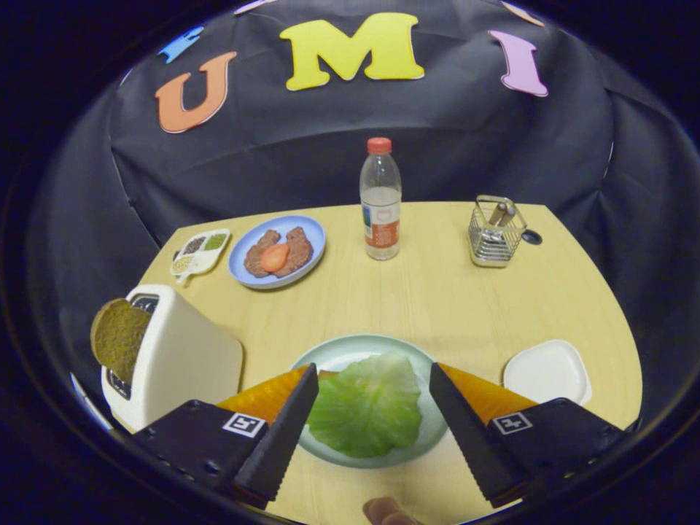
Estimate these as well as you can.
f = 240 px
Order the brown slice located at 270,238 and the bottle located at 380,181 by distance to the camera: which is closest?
bottle

